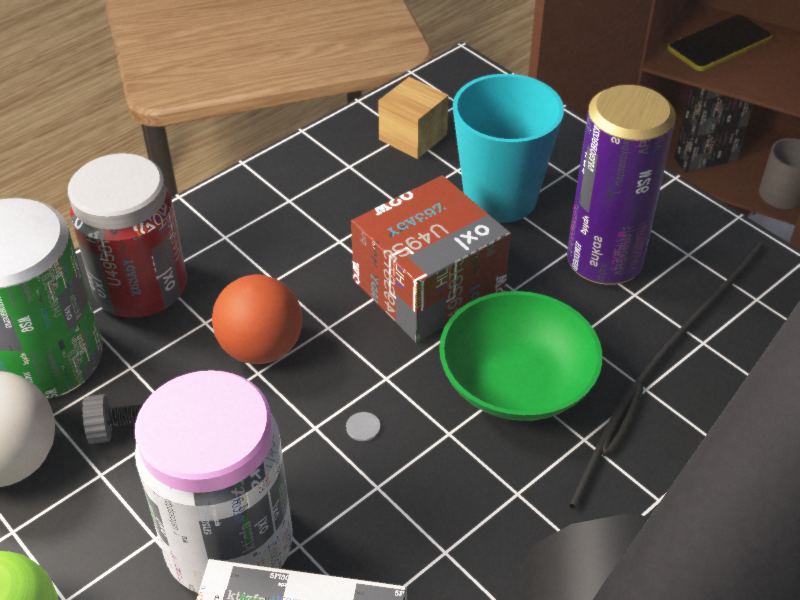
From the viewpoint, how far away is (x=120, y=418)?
0.678 meters

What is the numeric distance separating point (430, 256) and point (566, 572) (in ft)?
0.912

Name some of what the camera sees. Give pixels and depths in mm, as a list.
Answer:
- bowl [520, 355]: 728 mm
- block [413, 117]: 841 mm

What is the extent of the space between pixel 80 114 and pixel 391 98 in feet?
5.129

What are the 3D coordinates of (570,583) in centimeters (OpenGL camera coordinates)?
(7.2, -11.9, -47.6)

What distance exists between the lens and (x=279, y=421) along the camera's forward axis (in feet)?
2.286

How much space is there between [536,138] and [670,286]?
5.44 inches

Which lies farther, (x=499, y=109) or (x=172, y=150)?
(x=172, y=150)

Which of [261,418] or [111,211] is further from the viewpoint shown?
[111,211]

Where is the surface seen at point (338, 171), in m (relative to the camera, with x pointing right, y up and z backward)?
(-0.047, 0.097, -0.857)

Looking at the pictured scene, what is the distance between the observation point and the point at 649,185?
2.329 ft

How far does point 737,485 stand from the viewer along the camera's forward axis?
341 mm

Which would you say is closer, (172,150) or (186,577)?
(186,577)

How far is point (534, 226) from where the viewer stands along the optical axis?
0.816 metres

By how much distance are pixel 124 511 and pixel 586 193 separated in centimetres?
34.6

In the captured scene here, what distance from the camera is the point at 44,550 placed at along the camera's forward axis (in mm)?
636

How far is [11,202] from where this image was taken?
0.670 meters

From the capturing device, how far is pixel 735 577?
13.88 inches
